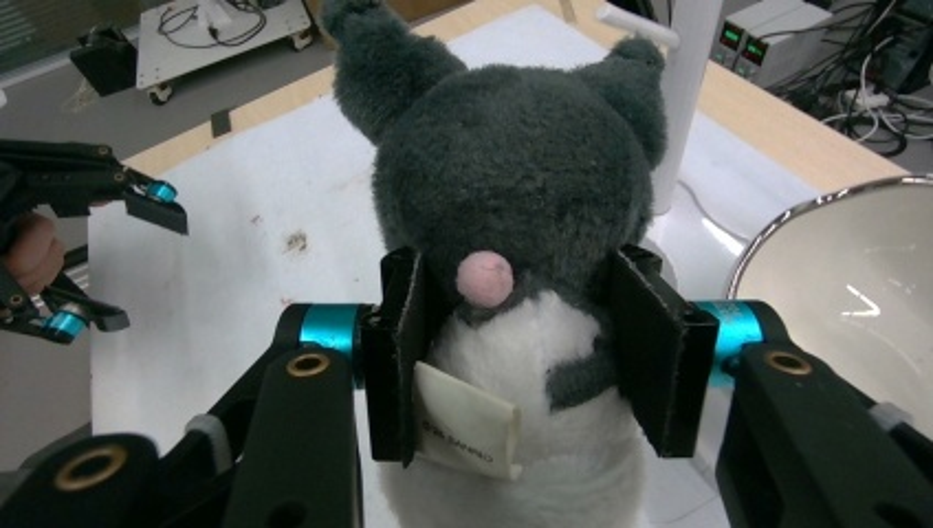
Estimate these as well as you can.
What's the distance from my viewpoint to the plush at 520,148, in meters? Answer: 0.083 meters
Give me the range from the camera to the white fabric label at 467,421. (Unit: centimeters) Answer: 7.6 centimeters
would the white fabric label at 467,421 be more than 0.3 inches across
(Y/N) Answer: Y
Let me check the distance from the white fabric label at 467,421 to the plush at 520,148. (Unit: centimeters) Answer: 4.7 centimeters
